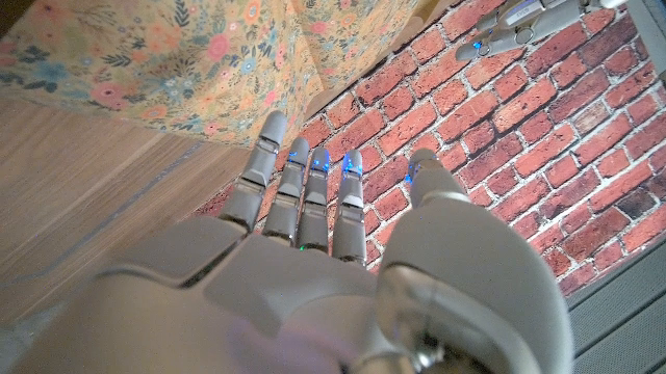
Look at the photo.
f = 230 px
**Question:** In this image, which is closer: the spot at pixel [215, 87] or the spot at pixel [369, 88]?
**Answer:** the spot at pixel [215, 87]

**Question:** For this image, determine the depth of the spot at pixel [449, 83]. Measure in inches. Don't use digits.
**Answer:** twenty-five inches

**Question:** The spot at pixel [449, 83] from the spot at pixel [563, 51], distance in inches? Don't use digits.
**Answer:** thirteen inches

